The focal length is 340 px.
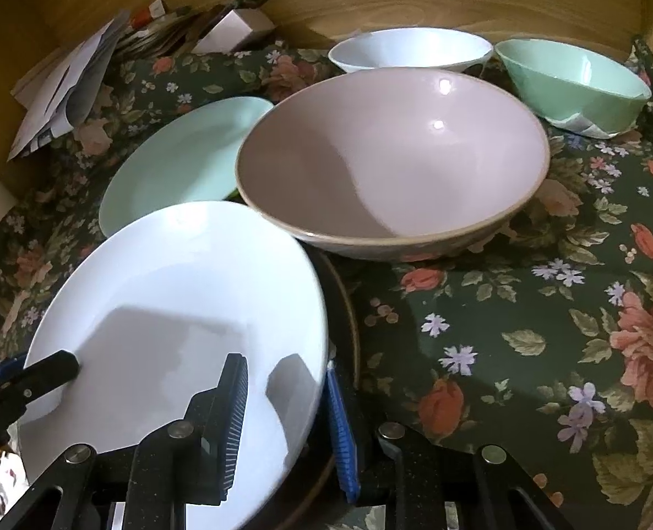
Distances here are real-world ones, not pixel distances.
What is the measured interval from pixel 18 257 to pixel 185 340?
13.19 inches

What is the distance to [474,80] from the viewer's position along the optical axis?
0.565 feet

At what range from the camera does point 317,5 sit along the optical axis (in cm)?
29.4

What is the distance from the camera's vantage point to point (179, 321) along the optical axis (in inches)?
6.09

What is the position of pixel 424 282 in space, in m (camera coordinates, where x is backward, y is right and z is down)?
(-0.158, 0.047, 0.008)

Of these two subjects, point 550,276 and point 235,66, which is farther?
point 235,66

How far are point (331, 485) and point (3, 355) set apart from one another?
0.34 m

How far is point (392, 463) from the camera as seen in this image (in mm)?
69

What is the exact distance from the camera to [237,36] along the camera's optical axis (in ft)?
0.90

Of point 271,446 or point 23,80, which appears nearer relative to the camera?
point 271,446

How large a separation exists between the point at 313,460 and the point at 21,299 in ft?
1.13

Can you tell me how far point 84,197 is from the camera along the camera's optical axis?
0.32 metres

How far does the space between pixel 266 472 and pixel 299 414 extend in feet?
0.07

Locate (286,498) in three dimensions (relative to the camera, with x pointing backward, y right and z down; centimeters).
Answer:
(-10.1, -1.2, 8.3)

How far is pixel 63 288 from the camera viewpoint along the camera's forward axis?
0.17 metres

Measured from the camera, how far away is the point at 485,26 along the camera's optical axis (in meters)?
0.27

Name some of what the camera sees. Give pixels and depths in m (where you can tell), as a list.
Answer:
- mint bowl (572, 78)
- pink bowl (390, 161): 0.209 m
- white bowl (409, 51): 0.290 m
- dark plate (343, 315): 0.138 m

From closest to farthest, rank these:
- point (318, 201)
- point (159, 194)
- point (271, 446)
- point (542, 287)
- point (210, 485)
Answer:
point (210, 485) < point (271, 446) < point (542, 287) < point (318, 201) < point (159, 194)
